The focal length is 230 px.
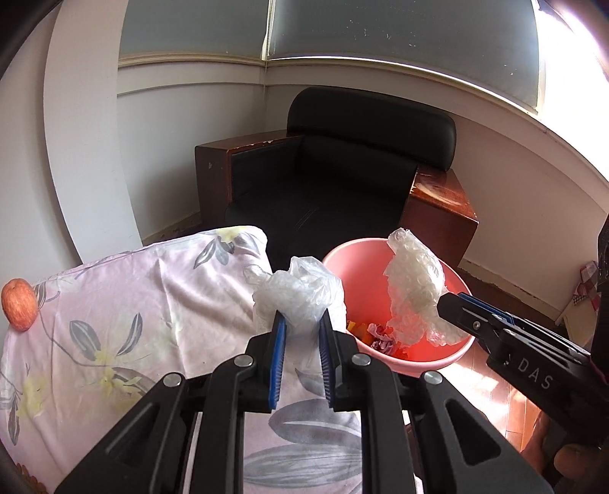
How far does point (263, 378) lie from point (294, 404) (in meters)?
0.15

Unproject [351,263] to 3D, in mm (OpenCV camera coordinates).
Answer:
(75, 8, 357)

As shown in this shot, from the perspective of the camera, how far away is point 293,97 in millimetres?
1193

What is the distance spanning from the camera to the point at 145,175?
0.89m

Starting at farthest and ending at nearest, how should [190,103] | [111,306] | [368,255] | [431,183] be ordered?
[190,103] → [431,183] → [368,255] → [111,306]

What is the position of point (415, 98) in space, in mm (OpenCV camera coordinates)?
(538, -759, 832)

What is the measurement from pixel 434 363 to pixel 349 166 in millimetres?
909

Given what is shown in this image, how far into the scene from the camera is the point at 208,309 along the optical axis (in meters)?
0.26

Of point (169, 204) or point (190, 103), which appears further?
point (169, 204)

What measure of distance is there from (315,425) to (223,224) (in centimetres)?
78.0

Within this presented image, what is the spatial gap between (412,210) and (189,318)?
0.48 meters

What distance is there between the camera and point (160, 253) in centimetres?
31.7

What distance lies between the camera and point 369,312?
42.5 centimetres

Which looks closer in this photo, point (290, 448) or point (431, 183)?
point (290, 448)

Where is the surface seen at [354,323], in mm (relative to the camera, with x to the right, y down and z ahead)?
(96, 123, 419)

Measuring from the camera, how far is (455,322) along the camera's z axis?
0.12 metres

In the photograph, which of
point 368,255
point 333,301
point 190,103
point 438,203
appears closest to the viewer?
point 333,301

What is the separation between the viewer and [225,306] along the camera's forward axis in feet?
0.87

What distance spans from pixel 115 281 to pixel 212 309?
0.18 meters

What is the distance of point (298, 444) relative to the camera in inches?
6.09

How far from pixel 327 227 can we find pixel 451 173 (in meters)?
0.67

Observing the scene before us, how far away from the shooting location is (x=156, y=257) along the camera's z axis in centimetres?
31.3
